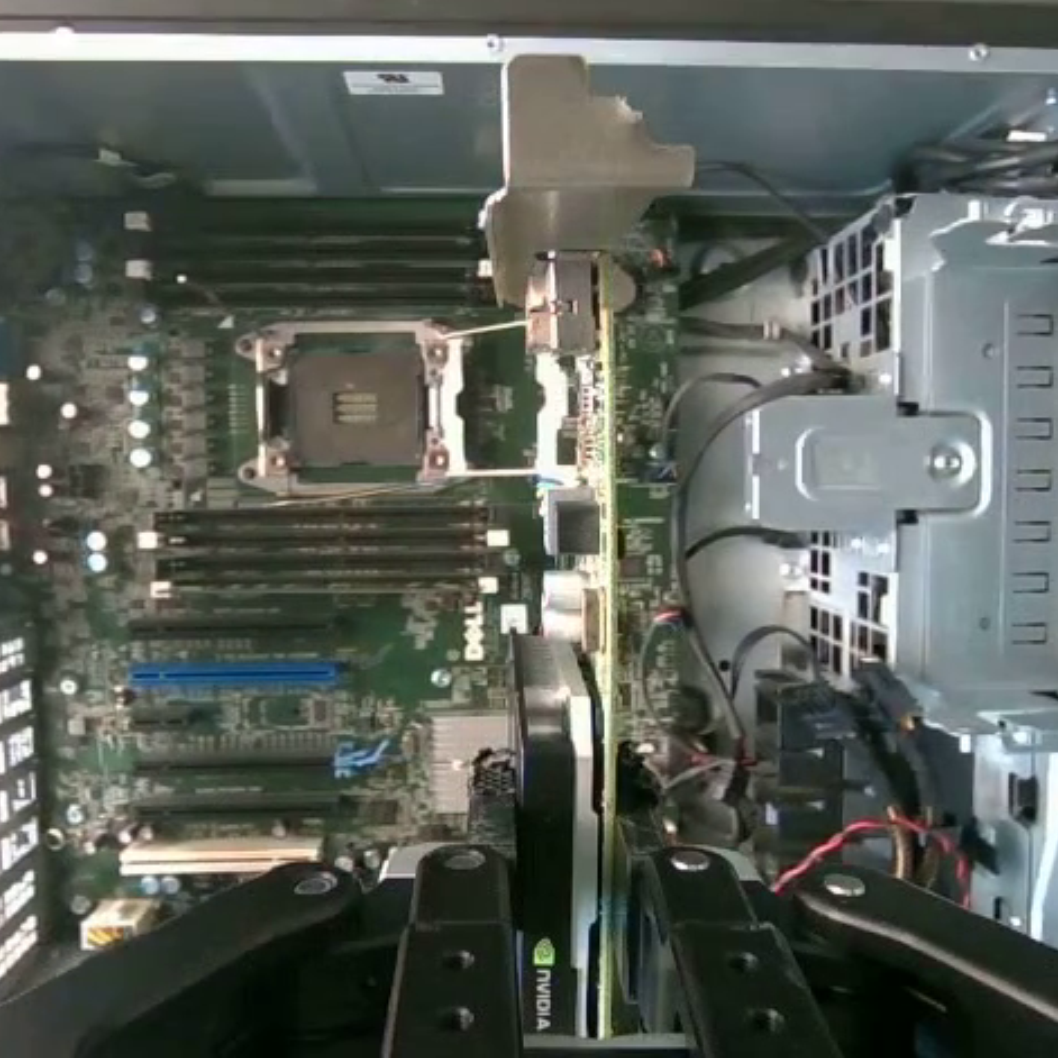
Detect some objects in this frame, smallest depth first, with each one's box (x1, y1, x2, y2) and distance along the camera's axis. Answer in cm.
black cable: [894, 728, 941, 822], 31.8 cm
black cable: [669, 371, 842, 739], 32.4 cm
black cable: [678, 231, 818, 310], 40.7 cm
black cable: [681, 317, 777, 341], 40.7 cm

